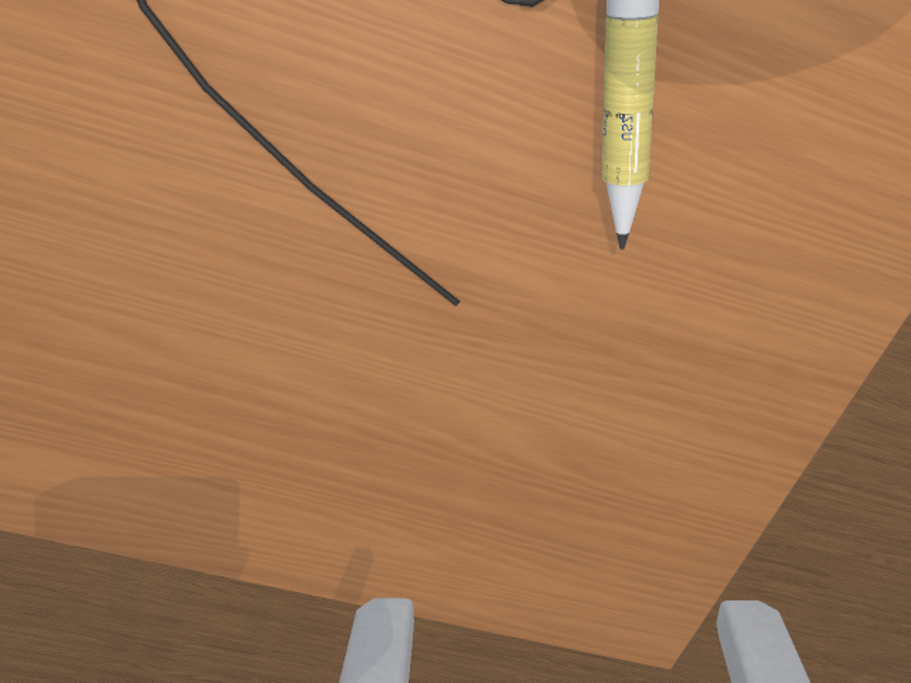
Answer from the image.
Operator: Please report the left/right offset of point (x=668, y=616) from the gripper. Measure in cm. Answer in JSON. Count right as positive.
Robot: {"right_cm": 9.1}
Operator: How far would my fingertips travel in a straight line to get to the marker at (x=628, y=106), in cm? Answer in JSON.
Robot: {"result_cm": 23.9}
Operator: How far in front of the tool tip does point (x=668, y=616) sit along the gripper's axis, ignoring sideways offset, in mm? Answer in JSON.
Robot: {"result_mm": 251}
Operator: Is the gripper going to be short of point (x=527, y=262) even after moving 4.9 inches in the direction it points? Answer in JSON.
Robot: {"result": true}
